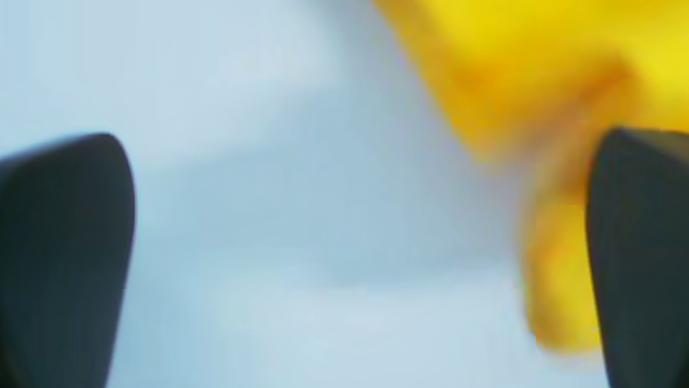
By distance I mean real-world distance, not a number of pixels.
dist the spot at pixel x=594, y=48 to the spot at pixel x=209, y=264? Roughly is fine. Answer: Just about 0.15m.
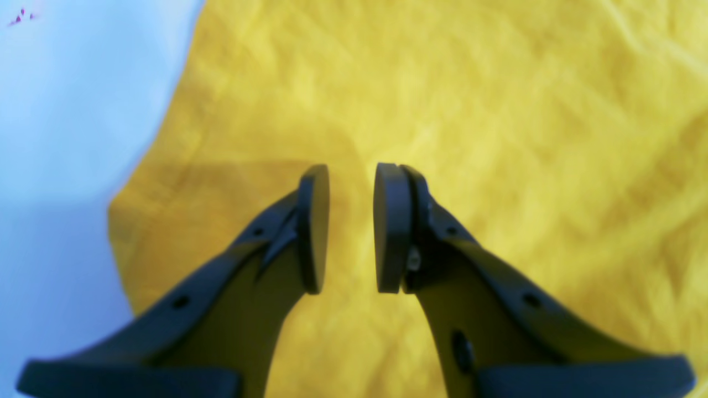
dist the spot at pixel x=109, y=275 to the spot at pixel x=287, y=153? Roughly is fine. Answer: Just about 0.10m.
